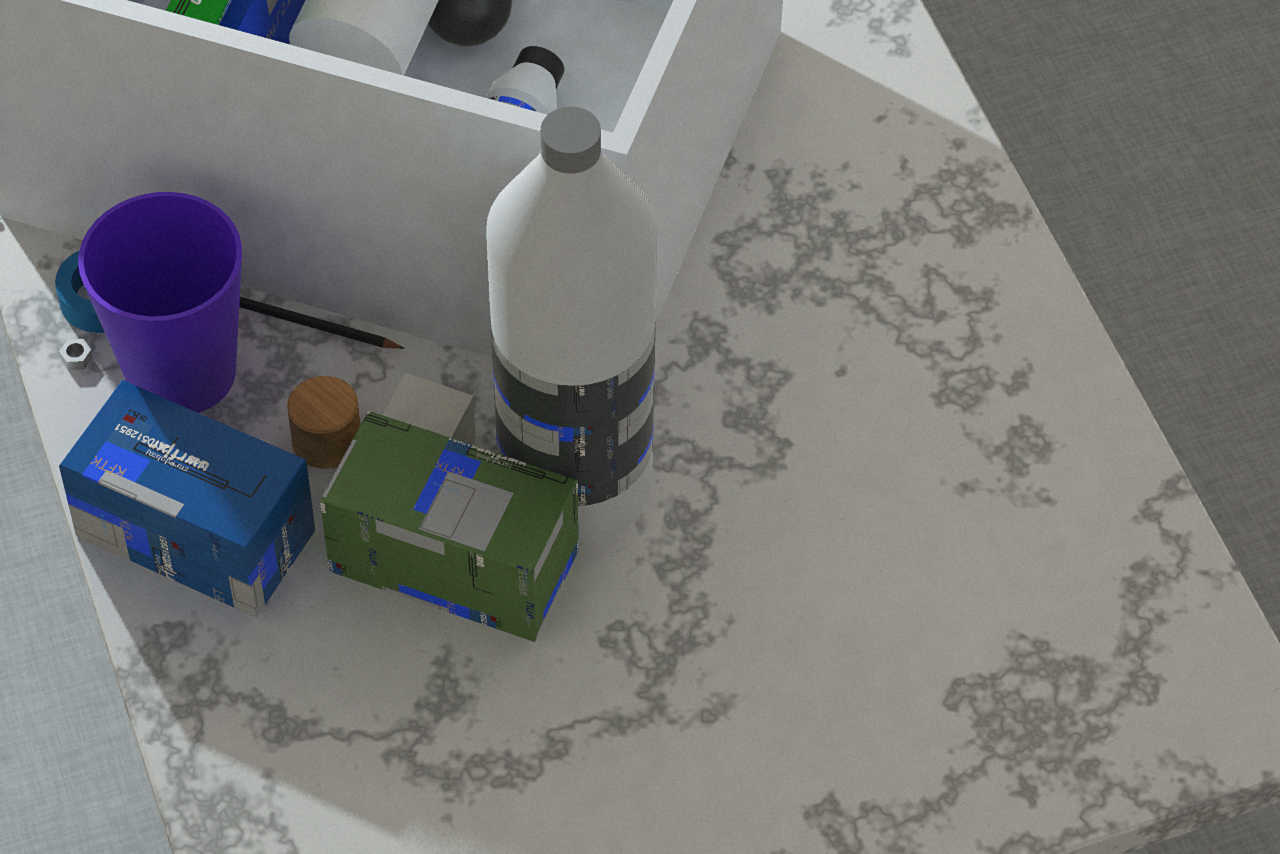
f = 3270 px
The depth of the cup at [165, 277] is 1.9 meters.
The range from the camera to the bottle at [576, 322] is 1.7 meters.
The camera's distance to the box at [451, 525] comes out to 1.8 meters.
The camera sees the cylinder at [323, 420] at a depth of 1.8 meters.
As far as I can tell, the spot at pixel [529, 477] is 1.8 meters from the camera.
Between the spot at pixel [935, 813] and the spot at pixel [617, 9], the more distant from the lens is the spot at pixel [617, 9].
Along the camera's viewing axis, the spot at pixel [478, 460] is 1.8 meters out.
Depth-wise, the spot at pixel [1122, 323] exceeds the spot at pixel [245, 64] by 1.3 meters.
